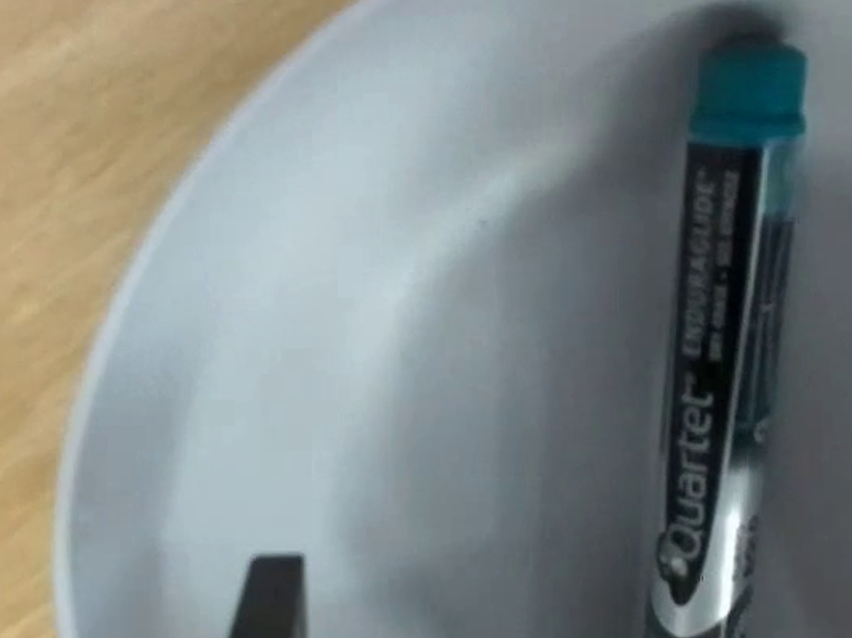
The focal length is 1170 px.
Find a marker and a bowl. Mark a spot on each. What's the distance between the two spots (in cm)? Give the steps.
Marker: at (718, 370), depth ≈ 17.7 cm
Bowl: at (323, 370), depth ≈ 18.3 cm
Offset across the image ≈ 6.0 cm
Depth offset = 18.3 − 17.7 = 0.6 cm
Total distance = √(offset across the image² + depth offset²) = √(6.0² + 0.6²) = 6.0 cm
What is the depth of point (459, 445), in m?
0.195
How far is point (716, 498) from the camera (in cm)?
18.4
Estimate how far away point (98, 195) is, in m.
0.185
